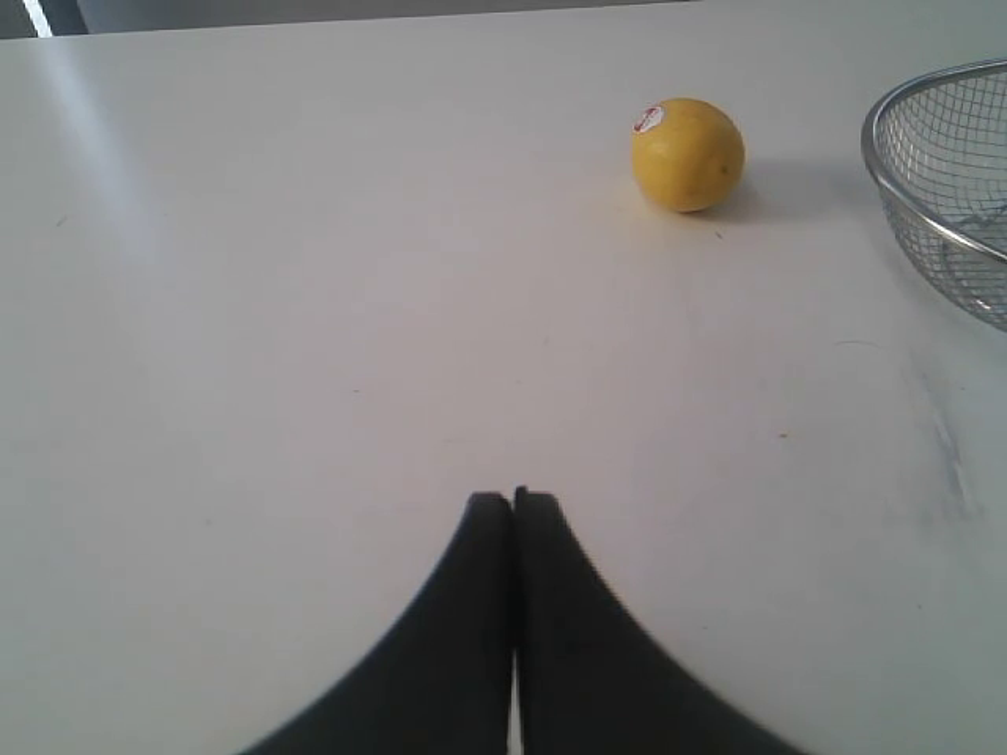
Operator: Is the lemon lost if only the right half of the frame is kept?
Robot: No.
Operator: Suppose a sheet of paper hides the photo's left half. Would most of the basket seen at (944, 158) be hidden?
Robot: No.
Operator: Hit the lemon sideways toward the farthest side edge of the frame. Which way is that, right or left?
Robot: Left.
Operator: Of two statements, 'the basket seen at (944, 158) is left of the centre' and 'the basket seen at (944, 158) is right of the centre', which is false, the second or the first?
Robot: The first.
